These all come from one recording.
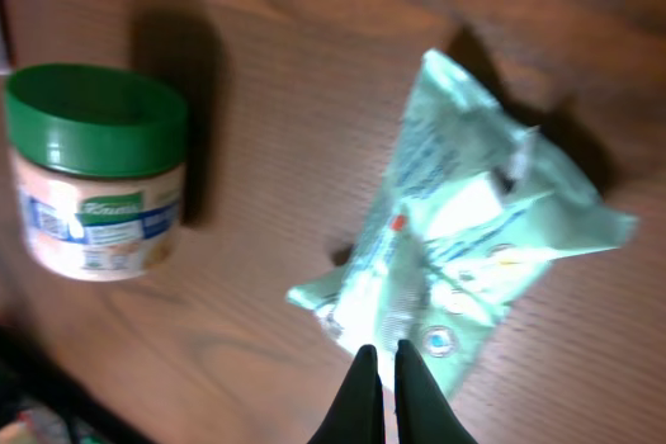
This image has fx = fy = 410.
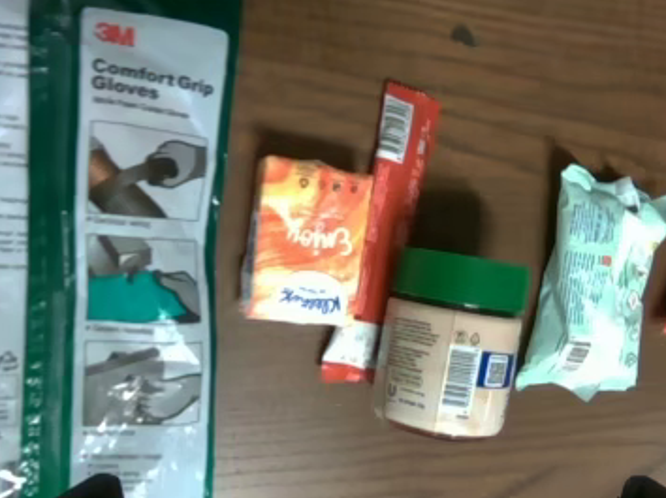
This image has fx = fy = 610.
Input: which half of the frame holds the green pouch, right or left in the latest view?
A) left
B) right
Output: A)
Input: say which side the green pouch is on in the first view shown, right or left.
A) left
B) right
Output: B)
